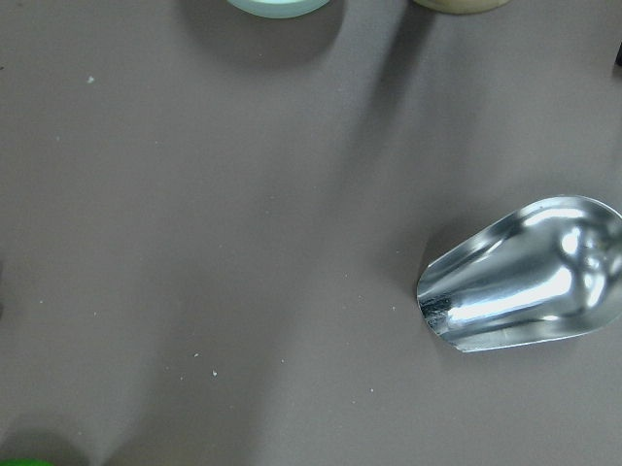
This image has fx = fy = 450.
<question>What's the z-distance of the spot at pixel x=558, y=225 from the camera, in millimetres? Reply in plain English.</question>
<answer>Looking through the camera, the spot at pixel x=558, y=225 is about 319 millimetres away.</answer>
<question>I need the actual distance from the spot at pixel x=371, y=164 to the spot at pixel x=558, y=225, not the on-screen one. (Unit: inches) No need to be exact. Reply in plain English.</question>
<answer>distance from the spot at pixel x=371, y=164 to the spot at pixel x=558, y=225 is roughly 6 inches</answer>
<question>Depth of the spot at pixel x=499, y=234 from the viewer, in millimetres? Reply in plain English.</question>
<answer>The spot at pixel x=499, y=234 lies at roughly 330 millimetres from the camera.</answer>
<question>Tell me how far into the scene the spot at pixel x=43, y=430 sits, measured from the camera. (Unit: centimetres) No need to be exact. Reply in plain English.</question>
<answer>The spot at pixel x=43, y=430 has a depth from the camera of 33 centimetres.</answer>
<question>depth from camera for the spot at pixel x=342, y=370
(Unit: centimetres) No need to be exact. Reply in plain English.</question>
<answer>Along the camera's viewing axis, the spot at pixel x=342, y=370 is 34 centimetres out.</answer>
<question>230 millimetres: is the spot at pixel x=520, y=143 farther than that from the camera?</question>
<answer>yes</answer>
